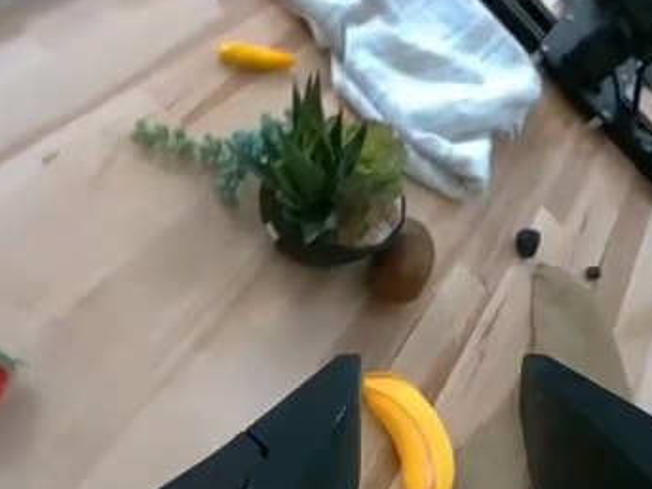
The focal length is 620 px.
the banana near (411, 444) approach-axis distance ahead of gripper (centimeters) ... 25.1
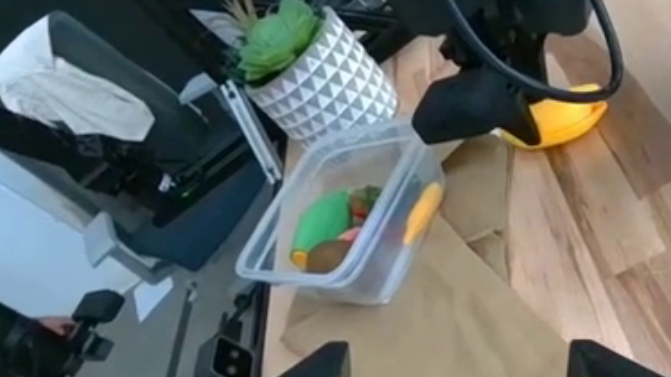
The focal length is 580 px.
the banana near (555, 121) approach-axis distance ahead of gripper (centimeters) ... 37.5
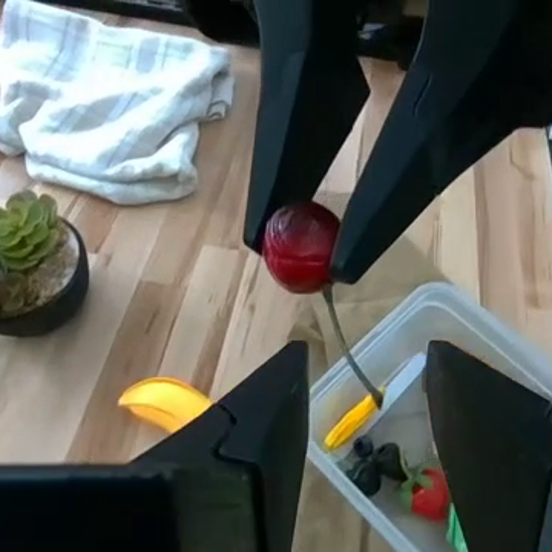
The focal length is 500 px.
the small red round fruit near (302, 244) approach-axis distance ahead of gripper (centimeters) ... 1.9
